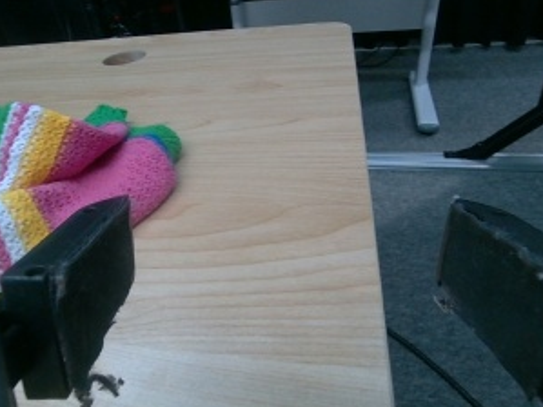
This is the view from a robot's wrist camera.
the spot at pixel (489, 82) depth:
176.0 centimeters
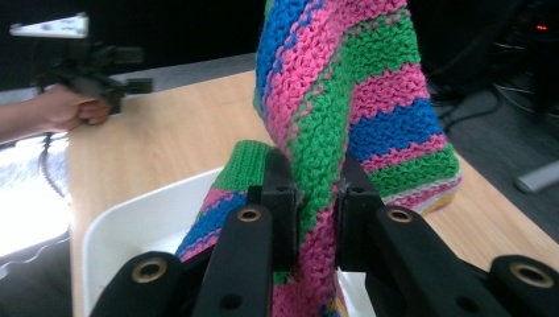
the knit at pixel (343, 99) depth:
9.0 centimeters
